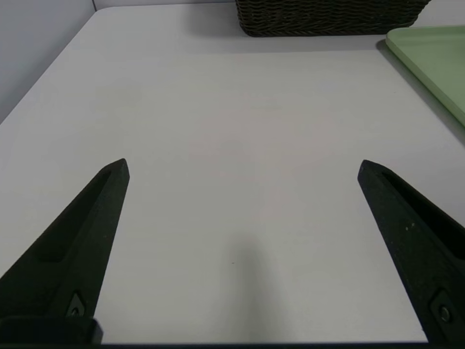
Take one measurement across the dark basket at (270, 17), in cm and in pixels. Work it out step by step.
Actual span ≈ 23.4 cm
Edges: (239, 18), (416, 18)
Span in the image = 416 - 239 = 177 px
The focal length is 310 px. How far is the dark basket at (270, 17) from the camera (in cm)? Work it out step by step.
Distance = focal length · actual span / span in the image = 310 · 23.4 / 177 = 41.0 cm
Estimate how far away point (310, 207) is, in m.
0.220
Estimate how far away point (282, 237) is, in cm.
20.4
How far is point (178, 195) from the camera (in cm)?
23.4
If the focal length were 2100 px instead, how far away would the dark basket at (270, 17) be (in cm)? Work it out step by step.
Distance = focal length · actual span / span in the image = 2100 · 23.4 / 177 = 277.6 cm
